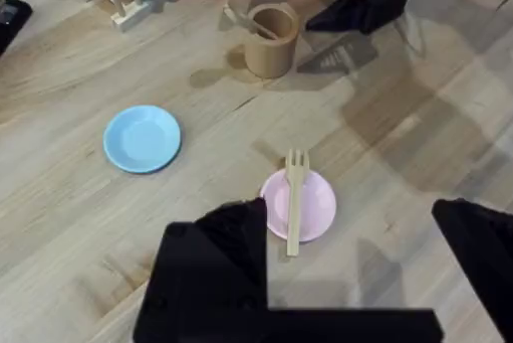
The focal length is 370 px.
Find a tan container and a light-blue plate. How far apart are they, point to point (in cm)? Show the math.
Tan container: pixel (267, 52), depth: about 39.8 cm
Light-blue plate: pixel (143, 135), depth: about 39.5 cm
Difference in the image plane: about 16.2 cm
Depth difference = 39.8 - 39.5 = 0.3 cm
Total distance = sqrt(difference in the image plane^2 + depth difference^2) = sqrt(16.2^2 + 0.3^2) = 16.2 cm
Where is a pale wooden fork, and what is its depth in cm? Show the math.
Location: (296, 162)
Edges: (297, 150), (297, 254)
Size in pixels = 254 - 150 = 104 px
Actual size: about 11.1 cm
Distance from the camera = focal length * actual size / size in pixels = 370 * 11.1 / 104 = 39.5 cm
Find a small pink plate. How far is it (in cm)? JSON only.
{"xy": [318, 197], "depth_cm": 38.1}
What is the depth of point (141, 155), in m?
0.39
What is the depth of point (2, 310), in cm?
32.9
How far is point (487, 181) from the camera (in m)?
0.41
